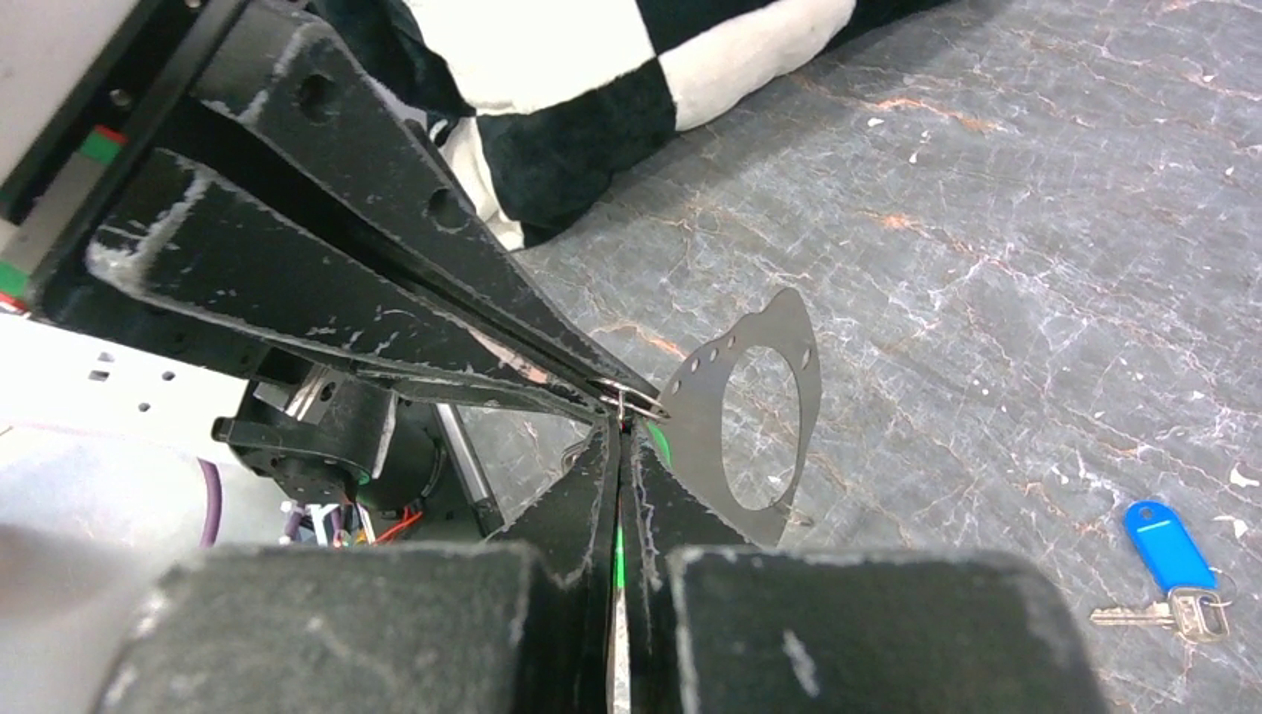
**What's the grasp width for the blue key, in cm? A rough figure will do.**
A grasp on the blue key requires a jaw opening of about 2 centimetres.

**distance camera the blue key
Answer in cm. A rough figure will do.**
The blue key is at a depth of 30 centimetres.

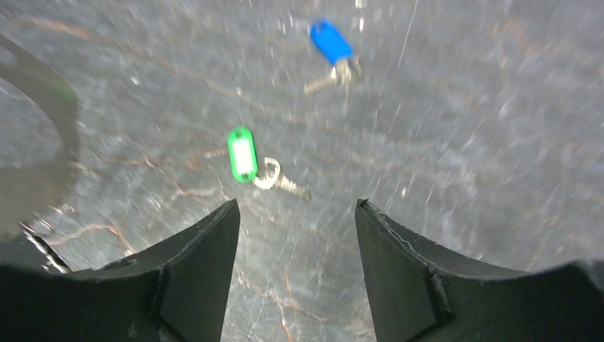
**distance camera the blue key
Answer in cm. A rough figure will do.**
The blue key is at a depth of 27 centimetres.

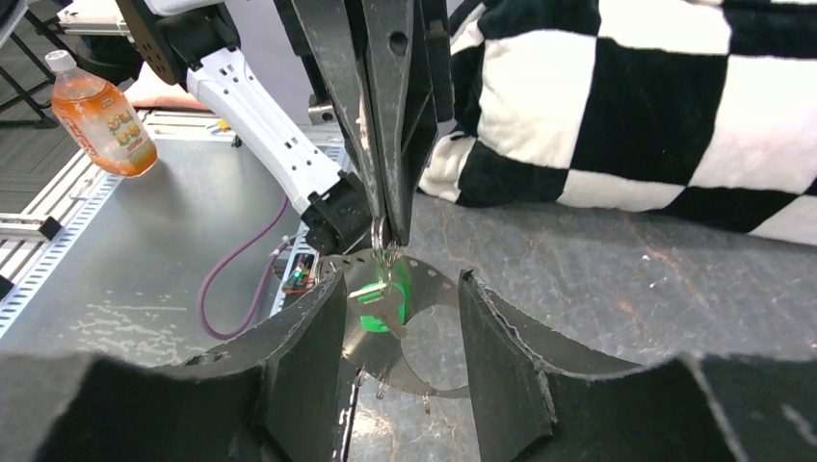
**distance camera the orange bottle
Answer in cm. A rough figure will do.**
The orange bottle is at a depth of 61 centimetres.

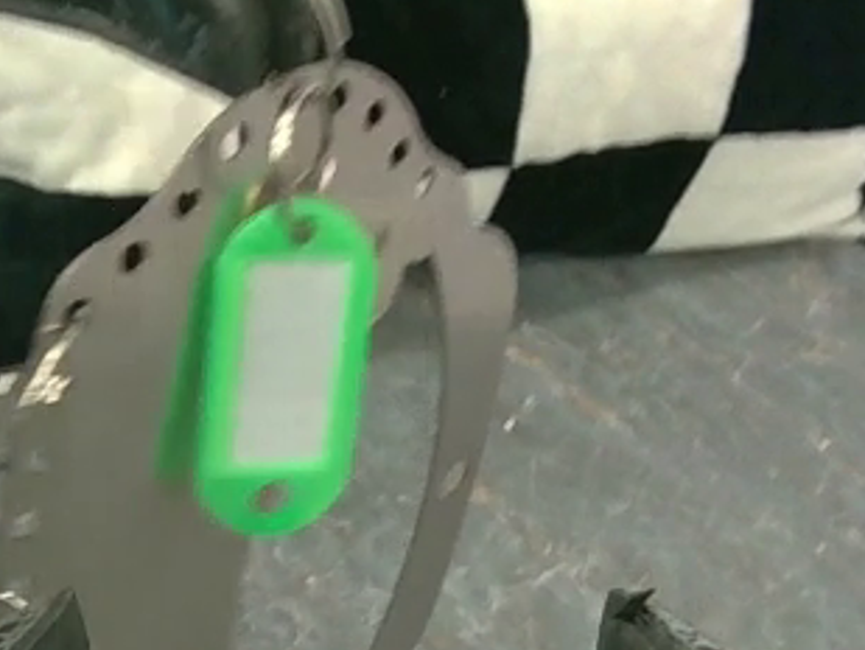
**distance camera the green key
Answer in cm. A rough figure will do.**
The green key is at a depth of 16 centimetres.

